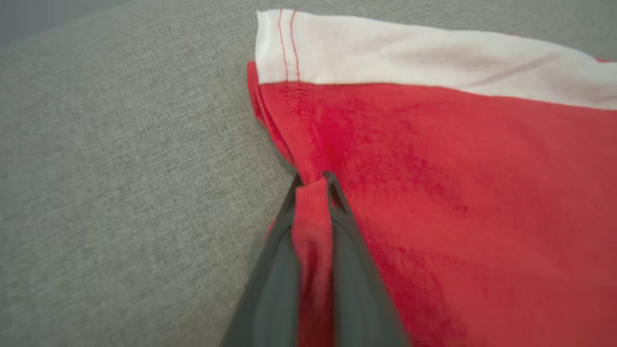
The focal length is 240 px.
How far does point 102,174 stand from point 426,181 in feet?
0.414

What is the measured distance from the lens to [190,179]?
91mm

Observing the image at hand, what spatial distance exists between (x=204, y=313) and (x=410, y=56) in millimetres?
131

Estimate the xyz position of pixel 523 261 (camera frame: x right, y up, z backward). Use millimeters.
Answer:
(74, -33, -78)

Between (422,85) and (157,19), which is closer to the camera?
(422,85)

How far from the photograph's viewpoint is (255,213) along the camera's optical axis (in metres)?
0.088

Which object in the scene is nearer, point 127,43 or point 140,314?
point 140,314

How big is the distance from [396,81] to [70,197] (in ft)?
0.467

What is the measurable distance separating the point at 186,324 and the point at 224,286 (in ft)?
0.052

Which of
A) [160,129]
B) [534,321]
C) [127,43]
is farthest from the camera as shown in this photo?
[127,43]

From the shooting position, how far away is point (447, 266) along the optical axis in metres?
0.076

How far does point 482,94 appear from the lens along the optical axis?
10.5cm

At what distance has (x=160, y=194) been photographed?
0.088m

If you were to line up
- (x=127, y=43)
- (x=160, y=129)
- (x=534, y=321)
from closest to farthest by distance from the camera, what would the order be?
1. (x=534, y=321)
2. (x=160, y=129)
3. (x=127, y=43)

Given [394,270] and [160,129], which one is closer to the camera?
[394,270]

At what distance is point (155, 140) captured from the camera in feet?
0.318

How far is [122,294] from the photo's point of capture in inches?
2.97

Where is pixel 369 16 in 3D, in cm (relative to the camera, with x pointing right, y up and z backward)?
(3.6, 8.8, -13.5)

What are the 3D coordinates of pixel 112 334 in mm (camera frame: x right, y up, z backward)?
(-63, -54, -71)

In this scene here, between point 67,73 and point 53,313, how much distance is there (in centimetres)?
11.0

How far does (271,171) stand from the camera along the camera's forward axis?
9.4 cm

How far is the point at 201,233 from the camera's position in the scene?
84 millimetres

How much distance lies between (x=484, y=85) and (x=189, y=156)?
5.30 inches
